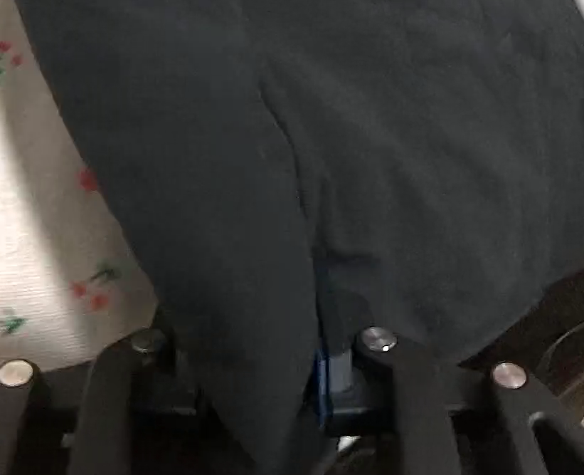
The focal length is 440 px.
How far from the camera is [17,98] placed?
0.109 metres

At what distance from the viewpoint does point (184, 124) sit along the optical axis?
0.297 feet

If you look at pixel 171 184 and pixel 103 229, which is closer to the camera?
pixel 171 184

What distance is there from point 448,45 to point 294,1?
0.299ft

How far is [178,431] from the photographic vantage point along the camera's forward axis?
0.076 metres

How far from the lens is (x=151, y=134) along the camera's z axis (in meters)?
0.088

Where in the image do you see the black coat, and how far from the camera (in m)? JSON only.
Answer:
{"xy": [315, 21], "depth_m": 0.143}

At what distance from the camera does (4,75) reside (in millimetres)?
105

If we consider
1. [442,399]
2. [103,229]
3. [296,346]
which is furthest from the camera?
[103,229]

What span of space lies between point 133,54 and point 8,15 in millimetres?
65

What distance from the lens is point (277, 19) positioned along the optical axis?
0.447ft

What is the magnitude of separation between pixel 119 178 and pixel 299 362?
0.056 metres

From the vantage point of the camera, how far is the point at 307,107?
137 mm

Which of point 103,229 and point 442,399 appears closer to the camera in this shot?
point 442,399

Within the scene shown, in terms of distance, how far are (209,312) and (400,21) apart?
0.485 ft

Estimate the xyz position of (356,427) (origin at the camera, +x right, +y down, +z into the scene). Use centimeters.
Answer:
(1.3, 3.8, 8.0)

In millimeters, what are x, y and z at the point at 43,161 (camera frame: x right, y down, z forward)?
(-75, -20, 114)

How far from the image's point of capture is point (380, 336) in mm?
89
